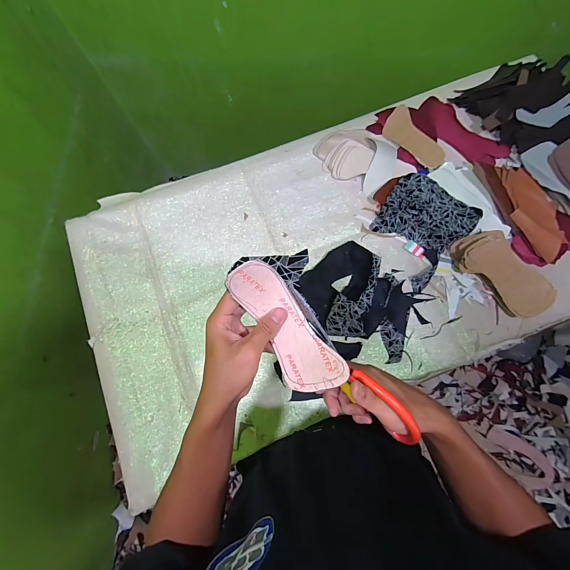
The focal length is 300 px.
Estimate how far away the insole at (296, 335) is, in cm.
30.7
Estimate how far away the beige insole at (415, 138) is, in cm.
68.6
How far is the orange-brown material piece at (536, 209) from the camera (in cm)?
62.2
